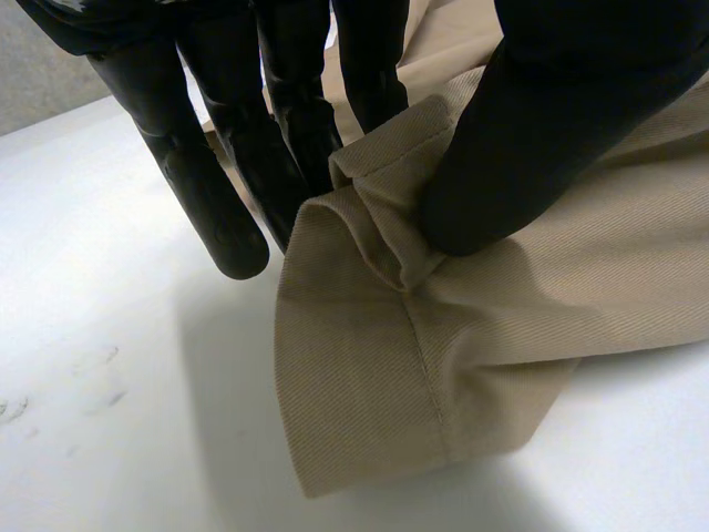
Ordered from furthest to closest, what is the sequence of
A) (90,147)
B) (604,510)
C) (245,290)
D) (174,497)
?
(90,147) > (245,290) > (174,497) > (604,510)

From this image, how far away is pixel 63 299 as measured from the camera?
20.1cm

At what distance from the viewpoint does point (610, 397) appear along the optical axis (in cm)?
10.5

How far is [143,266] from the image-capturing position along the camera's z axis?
0.675 feet

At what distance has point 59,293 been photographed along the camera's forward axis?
207 millimetres

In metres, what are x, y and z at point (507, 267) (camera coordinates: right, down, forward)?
(0.042, -0.001, 0.119)

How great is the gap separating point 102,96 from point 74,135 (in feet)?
0.62

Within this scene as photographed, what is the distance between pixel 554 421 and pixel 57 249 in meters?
0.26

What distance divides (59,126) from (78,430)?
50.5cm

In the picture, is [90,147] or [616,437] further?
[90,147]

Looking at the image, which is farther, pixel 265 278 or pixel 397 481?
pixel 265 278

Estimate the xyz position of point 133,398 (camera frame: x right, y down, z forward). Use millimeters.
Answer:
(-74, 43, 144)

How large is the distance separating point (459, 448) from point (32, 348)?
0.18 metres

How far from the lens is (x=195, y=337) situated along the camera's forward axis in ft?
0.52

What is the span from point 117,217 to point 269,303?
0.486ft

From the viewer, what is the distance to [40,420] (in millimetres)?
147

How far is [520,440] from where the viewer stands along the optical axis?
0.333 feet

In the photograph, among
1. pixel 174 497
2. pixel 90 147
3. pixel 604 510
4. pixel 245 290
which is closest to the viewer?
pixel 604 510

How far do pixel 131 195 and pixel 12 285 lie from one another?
84 millimetres

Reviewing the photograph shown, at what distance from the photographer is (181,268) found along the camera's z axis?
0.20 meters

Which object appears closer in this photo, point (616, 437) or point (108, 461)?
point (616, 437)

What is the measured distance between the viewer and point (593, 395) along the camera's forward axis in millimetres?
106

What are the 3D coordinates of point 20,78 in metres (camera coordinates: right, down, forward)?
(-0.429, -0.245, 0.552)
